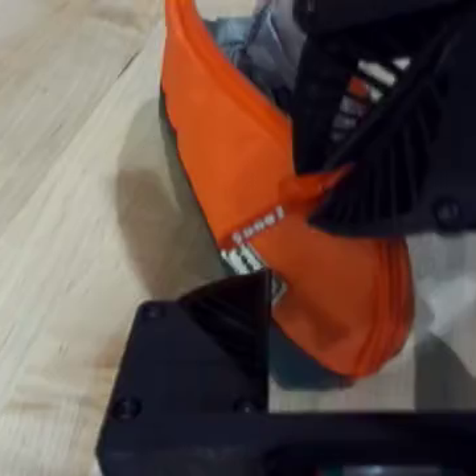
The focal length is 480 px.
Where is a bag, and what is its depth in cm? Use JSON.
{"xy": [295, 251], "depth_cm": 20.5}
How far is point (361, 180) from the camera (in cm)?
14.4
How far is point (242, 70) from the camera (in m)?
0.31
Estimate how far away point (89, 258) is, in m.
0.25
